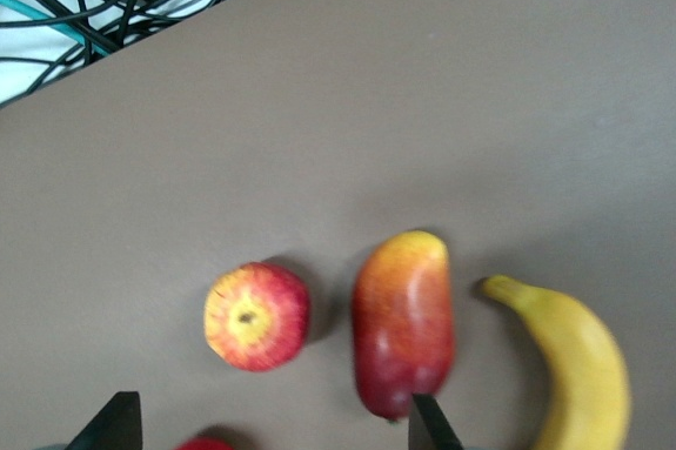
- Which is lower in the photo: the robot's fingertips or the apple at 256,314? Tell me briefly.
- In the photo, the robot's fingertips appear lower than the apple at 256,314.
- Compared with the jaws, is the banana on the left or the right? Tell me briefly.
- Looks like right.
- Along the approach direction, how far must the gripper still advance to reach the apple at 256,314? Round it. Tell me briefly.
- 12 centimeters or so.
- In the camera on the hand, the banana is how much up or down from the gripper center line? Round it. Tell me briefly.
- About 6 centimeters down.
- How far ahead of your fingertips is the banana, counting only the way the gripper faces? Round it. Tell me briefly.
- 11 centimeters ahead.
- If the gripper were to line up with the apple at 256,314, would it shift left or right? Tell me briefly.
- Going by the photo, left.
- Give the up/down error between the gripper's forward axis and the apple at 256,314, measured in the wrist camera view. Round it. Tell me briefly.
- Approximately 1 centimeter up.
